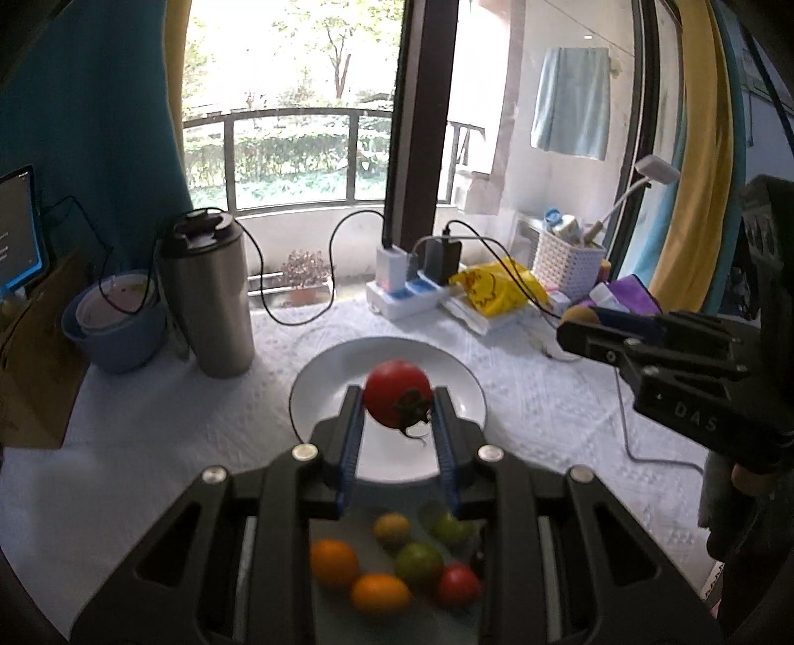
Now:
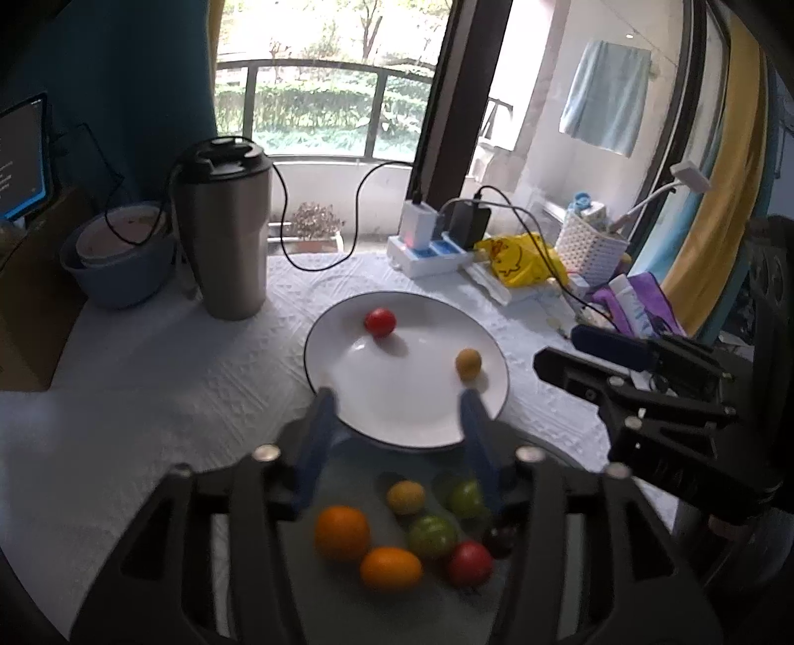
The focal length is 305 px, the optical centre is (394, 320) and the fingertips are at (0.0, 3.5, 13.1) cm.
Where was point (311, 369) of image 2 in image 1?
[297, 419]
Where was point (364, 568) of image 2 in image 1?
[355, 594]
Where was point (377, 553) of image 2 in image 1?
[365, 580]
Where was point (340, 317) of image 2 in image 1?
[322, 367]
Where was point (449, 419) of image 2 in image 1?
[431, 452]
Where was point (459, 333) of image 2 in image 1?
[436, 370]
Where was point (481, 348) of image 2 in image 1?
[458, 382]
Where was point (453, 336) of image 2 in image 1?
[430, 374]
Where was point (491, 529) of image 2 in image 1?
[477, 552]
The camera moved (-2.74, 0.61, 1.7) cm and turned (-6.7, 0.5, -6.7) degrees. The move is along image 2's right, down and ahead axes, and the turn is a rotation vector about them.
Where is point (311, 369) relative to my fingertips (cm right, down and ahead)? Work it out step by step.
In image 1: (297, 419)
Lens distortion: too large to triangulate
Depth ≈ 22.7 cm
Right of the camera ≈ -6.4 cm
Down from the camera ≈ 3.8 cm
Offset = (right, down, depth) - fingertips = (-6.4, 3.8, 22.7) - (0.0, 3.5, 13.1) = (-6.4, 0.3, 9.6) cm
Would the fingertips close on that exact spot? no
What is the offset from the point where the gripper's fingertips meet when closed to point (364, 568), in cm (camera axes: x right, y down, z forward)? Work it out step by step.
In image 1: (355, 594)
Lens distortion: too large to triangulate
Depth ≈ 12.9 cm
Right of the camera ≈ -1.7 cm
Down from the camera ≈ 14.0 cm
Offset = (right, down, depth) - fingertips = (-1.7, 14.0, 12.9) - (0.0, 3.5, 13.1) = (-1.7, 10.5, -0.2) cm
Would the fingertips close on that exact spot? no
